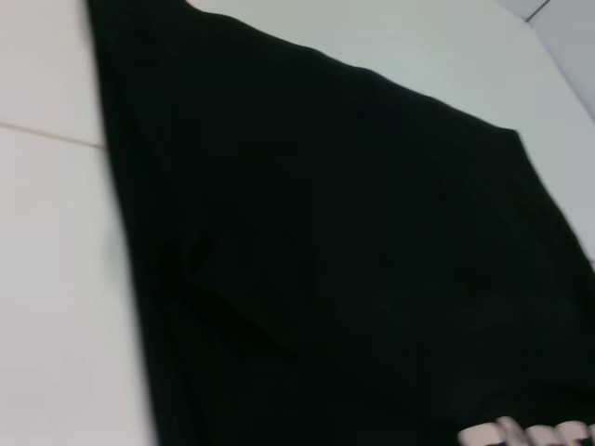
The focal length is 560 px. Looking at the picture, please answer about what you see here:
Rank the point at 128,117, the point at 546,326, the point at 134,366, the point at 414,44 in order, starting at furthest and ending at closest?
the point at 414,44, the point at 546,326, the point at 128,117, the point at 134,366

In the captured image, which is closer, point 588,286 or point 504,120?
point 588,286

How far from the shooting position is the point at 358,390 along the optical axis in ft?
1.051

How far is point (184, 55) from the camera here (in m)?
0.402

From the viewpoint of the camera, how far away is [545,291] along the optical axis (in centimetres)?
51.1

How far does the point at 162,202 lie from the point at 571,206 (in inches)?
21.83

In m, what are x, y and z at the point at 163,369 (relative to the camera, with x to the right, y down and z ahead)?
(-0.058, 0.065, 0.260)

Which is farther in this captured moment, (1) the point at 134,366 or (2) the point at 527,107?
(2) the point at 527,107

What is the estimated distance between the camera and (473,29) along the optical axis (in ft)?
2.827

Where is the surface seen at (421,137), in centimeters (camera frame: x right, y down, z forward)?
(12.6, -8.6, 54.9)

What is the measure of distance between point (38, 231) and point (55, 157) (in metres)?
0.048

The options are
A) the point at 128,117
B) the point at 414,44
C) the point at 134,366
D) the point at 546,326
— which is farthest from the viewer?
the point at 414,44

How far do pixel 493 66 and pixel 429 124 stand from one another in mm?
313

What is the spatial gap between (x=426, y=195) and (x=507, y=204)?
12.2 cm

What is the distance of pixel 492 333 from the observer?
1.411 ft

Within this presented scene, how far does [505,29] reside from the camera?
38.01 inches

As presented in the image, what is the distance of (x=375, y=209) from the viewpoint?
1.432 ft

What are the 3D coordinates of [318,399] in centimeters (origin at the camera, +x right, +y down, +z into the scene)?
(1.4, 9.2, 30.1)

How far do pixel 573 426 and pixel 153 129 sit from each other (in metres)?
0.365

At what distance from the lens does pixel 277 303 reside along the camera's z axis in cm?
31.9

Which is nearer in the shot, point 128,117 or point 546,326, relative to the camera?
point 128,117

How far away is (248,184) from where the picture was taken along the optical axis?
0.366 metres

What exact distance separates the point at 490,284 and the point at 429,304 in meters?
0.089
